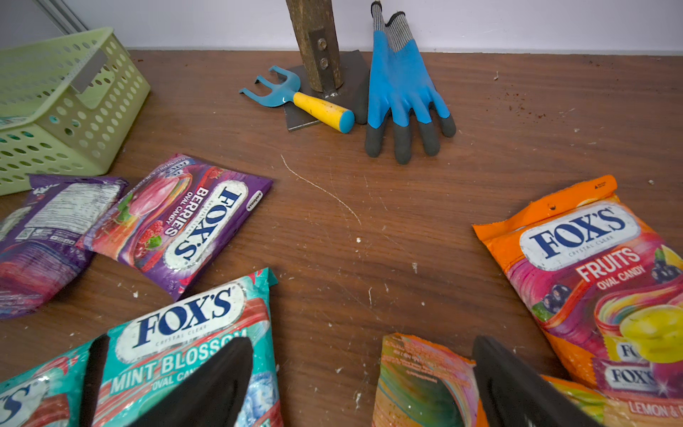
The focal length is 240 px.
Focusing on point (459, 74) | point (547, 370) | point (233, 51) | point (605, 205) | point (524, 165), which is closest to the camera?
point (547, 370)

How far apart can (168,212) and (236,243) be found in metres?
0.077

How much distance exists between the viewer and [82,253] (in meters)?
0.255

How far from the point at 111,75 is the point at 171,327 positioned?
1.267 feet

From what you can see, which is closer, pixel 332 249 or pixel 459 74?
pixel 332 249

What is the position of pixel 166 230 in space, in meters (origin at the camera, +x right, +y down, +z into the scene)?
(-0.188, 0.014, 0.241)

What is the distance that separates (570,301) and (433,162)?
16.9cm

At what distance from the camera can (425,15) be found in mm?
374

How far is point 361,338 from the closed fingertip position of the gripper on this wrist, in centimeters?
10.8

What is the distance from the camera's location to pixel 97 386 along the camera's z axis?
19.4 cm

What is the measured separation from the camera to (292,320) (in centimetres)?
20.6

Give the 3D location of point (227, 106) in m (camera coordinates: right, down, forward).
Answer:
(-0.200, -0.161, 0.380)

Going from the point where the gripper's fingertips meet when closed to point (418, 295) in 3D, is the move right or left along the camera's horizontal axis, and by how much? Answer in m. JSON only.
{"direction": "right", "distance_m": 0.057}

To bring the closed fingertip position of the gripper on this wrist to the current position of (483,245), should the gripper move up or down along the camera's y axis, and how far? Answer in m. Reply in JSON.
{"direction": "up", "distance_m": 0.024}

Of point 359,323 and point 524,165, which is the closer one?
point 359,323

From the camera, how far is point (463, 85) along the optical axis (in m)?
0.347

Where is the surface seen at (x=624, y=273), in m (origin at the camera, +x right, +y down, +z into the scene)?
(0.203, 0.041, 0.177)

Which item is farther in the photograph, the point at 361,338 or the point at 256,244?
the point at 256,244

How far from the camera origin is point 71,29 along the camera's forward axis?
20.47 inches

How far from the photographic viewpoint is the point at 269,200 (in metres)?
0.276

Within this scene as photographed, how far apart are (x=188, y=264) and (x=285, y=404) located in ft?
0.462

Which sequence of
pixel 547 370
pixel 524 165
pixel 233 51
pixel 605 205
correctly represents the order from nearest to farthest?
pixel 547 370 < pixel 605 205 < pixel 524 165 < pixel 233 51

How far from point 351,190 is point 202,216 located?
0.524 ft

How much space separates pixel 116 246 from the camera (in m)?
0.235

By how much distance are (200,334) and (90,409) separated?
103 mm

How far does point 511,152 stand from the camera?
0.906 ft

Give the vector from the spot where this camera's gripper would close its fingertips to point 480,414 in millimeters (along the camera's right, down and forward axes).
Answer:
(76, 61, 49)
